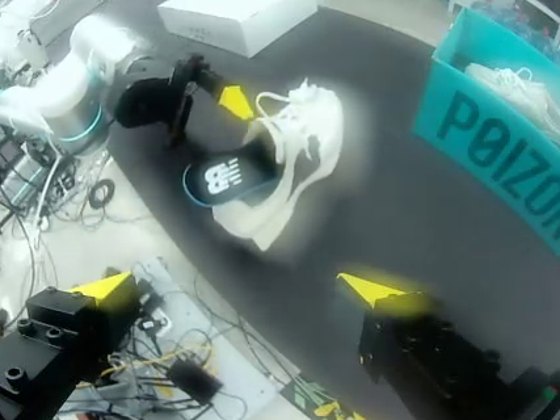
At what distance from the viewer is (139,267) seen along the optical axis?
3.519ft

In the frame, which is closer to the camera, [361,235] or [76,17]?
[361,235]

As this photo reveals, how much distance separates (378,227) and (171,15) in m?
0.76

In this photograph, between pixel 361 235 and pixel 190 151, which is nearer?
pixel 361 235

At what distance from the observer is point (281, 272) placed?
0.37 m

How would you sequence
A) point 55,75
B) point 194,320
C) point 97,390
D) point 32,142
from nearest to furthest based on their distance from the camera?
point 55,75
point 97,390
point 194,320
point 32,142

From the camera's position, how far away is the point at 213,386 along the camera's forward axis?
854mm

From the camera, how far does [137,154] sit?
0.49 m

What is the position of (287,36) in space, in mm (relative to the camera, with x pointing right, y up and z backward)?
(33, 423, -587)

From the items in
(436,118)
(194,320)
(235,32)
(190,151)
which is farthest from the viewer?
(194,320)

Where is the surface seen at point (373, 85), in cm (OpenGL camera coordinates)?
(19.2, 23.7, -48.8)

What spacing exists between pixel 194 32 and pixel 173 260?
951 mm

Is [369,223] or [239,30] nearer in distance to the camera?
[369,223]

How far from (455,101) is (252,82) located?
39.6 centimetres

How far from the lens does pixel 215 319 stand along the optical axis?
3.289 ft

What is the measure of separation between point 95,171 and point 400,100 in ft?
5.68

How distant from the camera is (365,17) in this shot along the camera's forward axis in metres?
1.84

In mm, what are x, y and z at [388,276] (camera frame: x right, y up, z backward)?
(150, -93, -353)

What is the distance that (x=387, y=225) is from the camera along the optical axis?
381 millimetres

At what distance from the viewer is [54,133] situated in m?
0.29

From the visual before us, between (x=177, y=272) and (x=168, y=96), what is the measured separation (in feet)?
3.29

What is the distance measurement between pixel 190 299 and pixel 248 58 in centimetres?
88.2

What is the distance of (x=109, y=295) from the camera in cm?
7.4
